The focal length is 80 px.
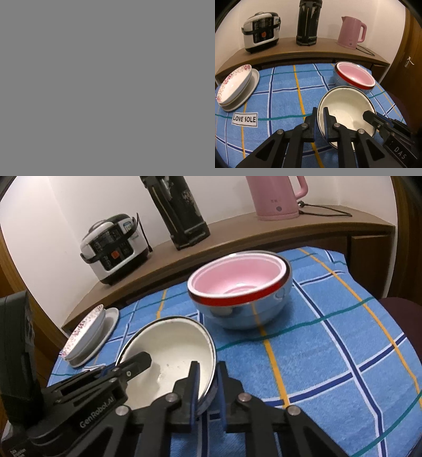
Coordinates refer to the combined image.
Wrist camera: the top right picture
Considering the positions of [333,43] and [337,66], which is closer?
[337,66]

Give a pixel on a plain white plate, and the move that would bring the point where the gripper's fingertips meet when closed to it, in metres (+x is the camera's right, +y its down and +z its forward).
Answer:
(252, 82), offset (-0.217, -0.055, 0.061)

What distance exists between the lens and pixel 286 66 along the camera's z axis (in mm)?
277

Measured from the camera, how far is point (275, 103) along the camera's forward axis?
0.540 ft

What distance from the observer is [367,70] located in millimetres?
398

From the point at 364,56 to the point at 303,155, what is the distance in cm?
54.1

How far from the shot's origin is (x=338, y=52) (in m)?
0.344

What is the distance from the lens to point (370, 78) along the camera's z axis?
20.0 cm

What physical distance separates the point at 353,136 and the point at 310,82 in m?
0.191

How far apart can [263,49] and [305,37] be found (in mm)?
218

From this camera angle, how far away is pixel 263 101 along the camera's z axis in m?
0.160

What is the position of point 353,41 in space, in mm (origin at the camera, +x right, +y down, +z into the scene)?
(222, -312, 419)

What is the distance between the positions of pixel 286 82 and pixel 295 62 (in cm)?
13.6

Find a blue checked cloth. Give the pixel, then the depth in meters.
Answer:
[287,93], 0.192 meters

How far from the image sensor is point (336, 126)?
0.239 ft

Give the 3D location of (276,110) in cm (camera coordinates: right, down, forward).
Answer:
(-9.5, 4.8, 15.4)

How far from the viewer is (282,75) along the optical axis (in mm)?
236

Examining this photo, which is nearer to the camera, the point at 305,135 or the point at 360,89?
the point at 305,135

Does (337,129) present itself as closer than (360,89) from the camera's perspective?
Yes
